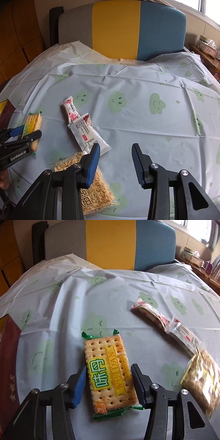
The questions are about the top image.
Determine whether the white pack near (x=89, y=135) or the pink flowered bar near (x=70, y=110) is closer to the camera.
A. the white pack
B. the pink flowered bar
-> A
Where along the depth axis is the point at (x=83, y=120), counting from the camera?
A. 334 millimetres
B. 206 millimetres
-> B
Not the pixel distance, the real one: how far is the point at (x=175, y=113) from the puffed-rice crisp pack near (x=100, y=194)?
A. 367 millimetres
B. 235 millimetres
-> B
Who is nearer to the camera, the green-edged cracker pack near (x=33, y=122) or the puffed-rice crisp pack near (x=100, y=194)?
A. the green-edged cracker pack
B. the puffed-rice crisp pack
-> B
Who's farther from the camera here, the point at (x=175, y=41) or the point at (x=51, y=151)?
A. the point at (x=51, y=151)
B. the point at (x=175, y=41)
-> B
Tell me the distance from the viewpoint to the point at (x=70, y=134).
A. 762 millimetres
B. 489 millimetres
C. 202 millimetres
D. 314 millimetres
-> C
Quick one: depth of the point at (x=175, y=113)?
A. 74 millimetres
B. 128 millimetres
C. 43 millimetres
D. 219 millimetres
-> D
